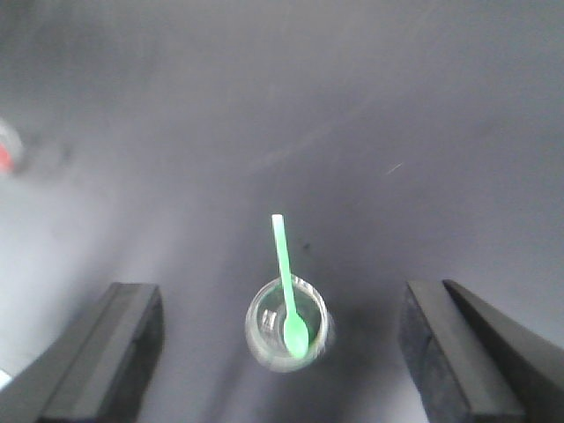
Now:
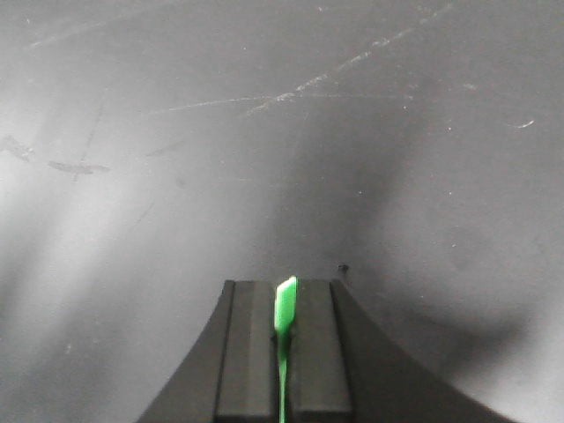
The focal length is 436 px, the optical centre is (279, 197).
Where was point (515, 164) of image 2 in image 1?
[388, 178]
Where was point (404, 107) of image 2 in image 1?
[331, 152]
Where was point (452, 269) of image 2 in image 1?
[357, 234]
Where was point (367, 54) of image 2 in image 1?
[310, 125]
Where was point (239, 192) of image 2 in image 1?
[239, 202]
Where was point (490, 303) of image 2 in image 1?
[377, 250]
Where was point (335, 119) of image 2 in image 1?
[293, 160]
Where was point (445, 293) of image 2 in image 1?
[354, 247]
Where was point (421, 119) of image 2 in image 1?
[340, 158]
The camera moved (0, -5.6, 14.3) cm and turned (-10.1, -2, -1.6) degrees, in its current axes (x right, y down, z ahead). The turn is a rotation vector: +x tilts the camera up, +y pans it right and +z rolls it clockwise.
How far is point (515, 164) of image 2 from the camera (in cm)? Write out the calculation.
Same point in image 1: (388, 178)
Lens distortion: small
Corrected for the turn = (388, 178) rotated by (10.1, 2, 1.6) degrees = (409, 102)
Disparity in x = 409 - 515 = -106 px
Pixels from centre = 409 - 279 = 130 px
Depth = (focal length * move right - pixels from centre * move ahead) / disparity = (436 * 0 - 130 * 14.3) / (-106) = (0 - 1859) / (-106) = -1859 / (-106) = 17.5 cm
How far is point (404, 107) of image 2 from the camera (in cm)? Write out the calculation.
Same point in image 1: (331, 152)
Lens distortion: small
Corrected for the turn = (331, 152) rotated by (10.1, 2, 1.6) degrees = (351, 73)
Disparity in x = 351 - 404 = -53 px
Pixels from centre = 351 - 279 = 72 px
Depth = (focal length * move right - pixels from centre * move ahead) / disparity = (436 * 0 - 72 * 14.3) / (-53) = (0 - 1029.6) / (-53) = -1029.6 / (-53) = 19.4 cm
